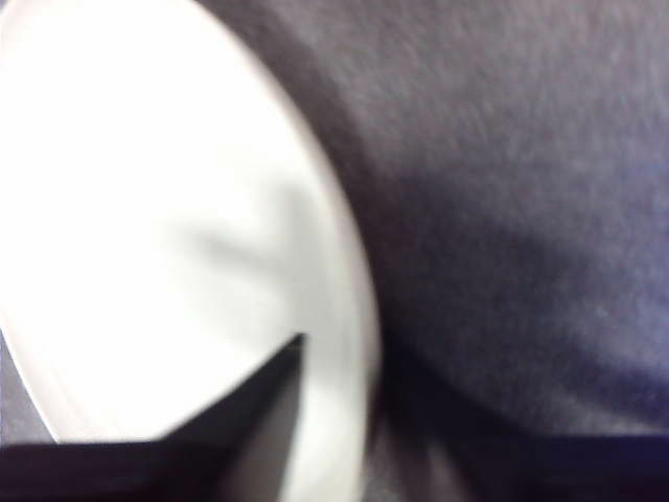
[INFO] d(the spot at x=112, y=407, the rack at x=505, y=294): Not in the image.
[INFO] farther from lens, the spot at x=642, y=187 or the plate at x=157, y=208: The plate at x=157, y=208.
